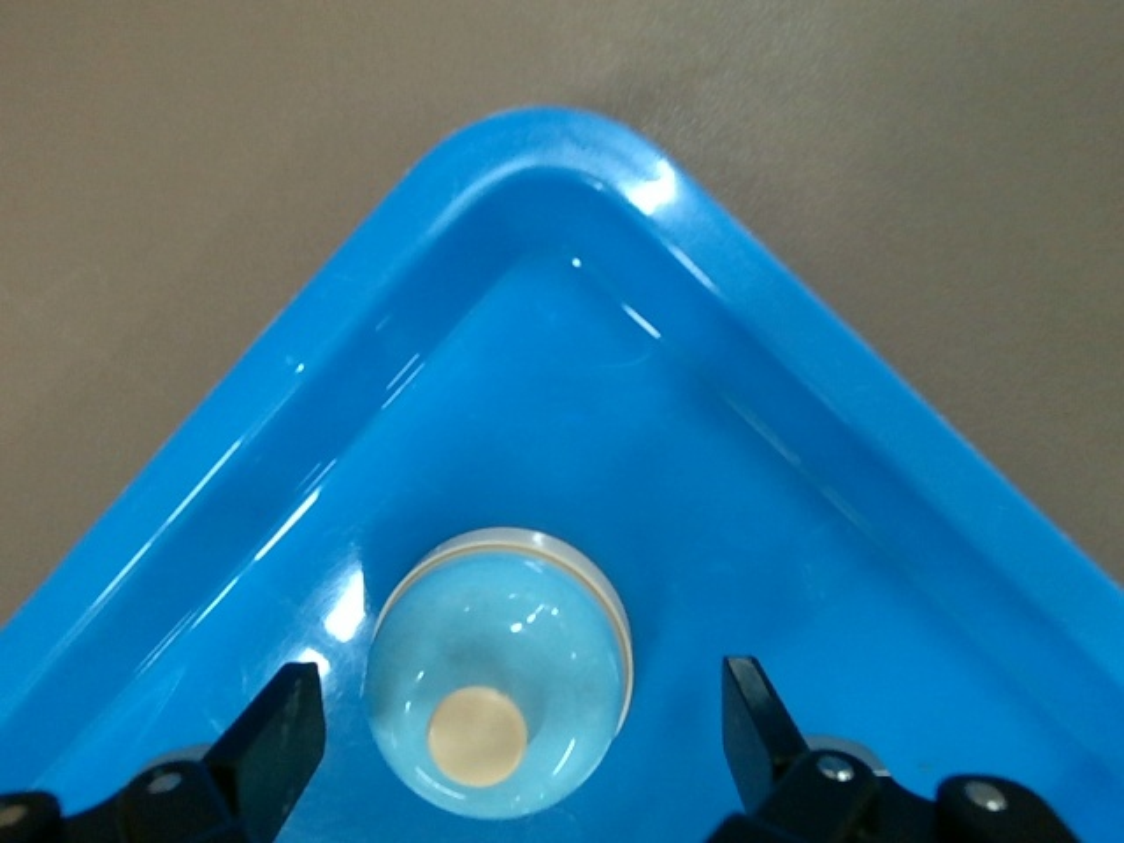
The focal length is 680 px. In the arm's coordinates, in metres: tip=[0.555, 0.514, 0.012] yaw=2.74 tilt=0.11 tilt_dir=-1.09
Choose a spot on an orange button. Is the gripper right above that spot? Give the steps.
Orange button: at (476, 736)
Spot straight below the gripper: (521, 671)
Error right in the picture ≈ -0.004 m
Error up in the picture ≈ 0.001 m
Picture right, in the arm's axes = (cos(yaw), sin(yaw)) = (cos(2.74), sin(2.74)) = (-0.920, 0.391)
Picture up, in the arm's axes = (-sin(yaw), cos(yaw)) = (-0.391, -0.920)
Move = error right × picture right + error up × picture up = -0.004 × (-0.920, 0.391) + 0.001 × (-0.391, -0.920) = (0.003, -0.002) m
Goal = tip + move = (0.555, 0.514) + (0.003, -0.002) = (0.558, 0.512) m
Length of the move = √(0.003² + (-0.002)²) = 0.004 m
Lined up (within 0.02 m)? 0.004 < 0.02, so yes
